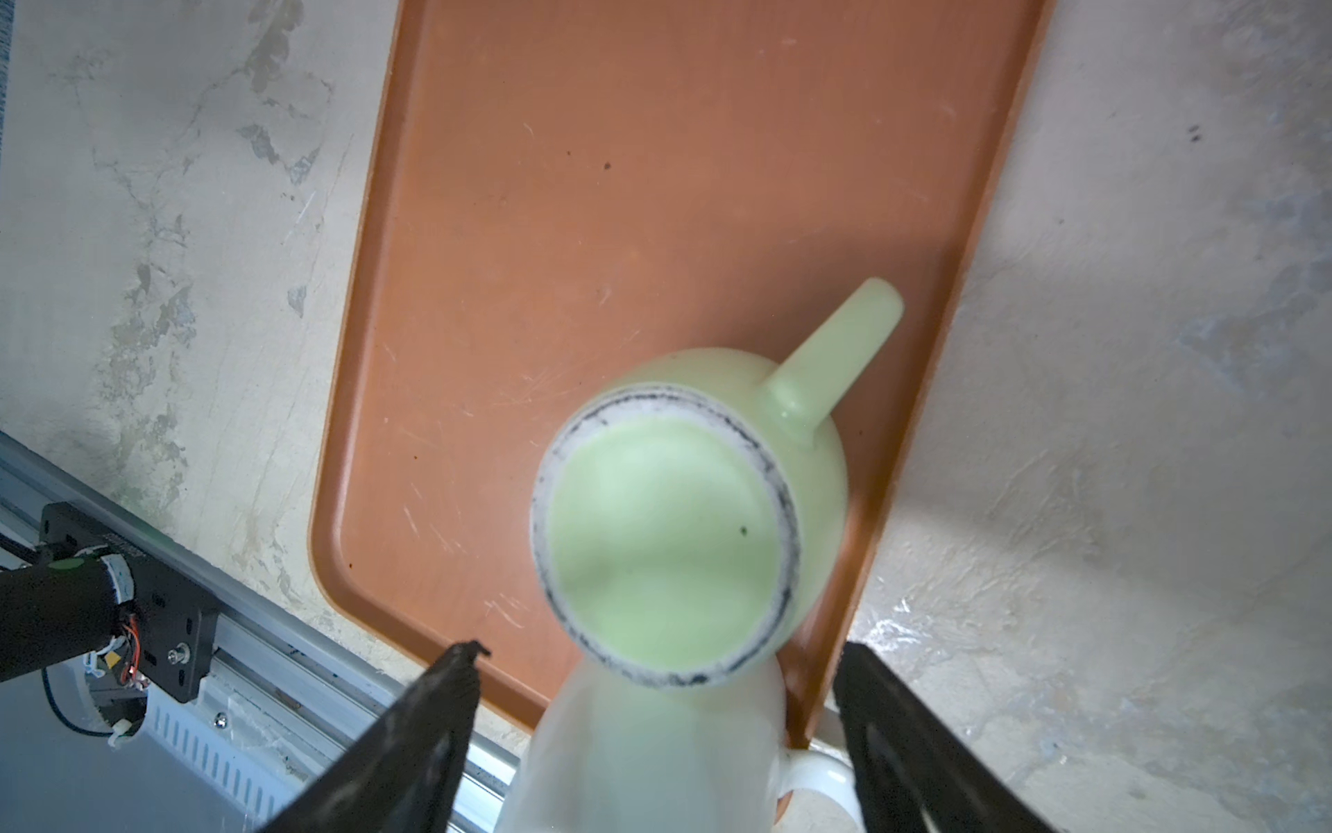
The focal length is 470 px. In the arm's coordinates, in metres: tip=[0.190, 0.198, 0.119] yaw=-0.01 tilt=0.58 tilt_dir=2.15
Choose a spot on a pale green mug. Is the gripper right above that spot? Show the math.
Pale green mug: at (670, 534)
Going straight down, the gripper lands at: (653, 678)
Gap right in the image ≈ 0.005 m
Gap up in the image ≈ 0.028 m
Image right, in the arm's axes = (cos(yaw), sin(yaw)) = (cos(-0.01), sin(-0.01)) = (1.000, -0.010)
Image up, in the arm's axes = (-sin(yaw), cos(yaw)) = (0.010, 1.000)
Move = gap right * image right + gap up * image up = 0.005 * (1.000, -0.010) + 0.028 * (0.010, 1.000) = (0.005, 0.028) m
Target = tip + move = (0.190, 0.198) + (0.005, 0.028) = (0.195, 0.226) m
Distance to move = sqrt(0.005^2 + 0.028^2) = 0.028 m
Lined up (within 0.02 m)? 0.028 >= 0.02, so no
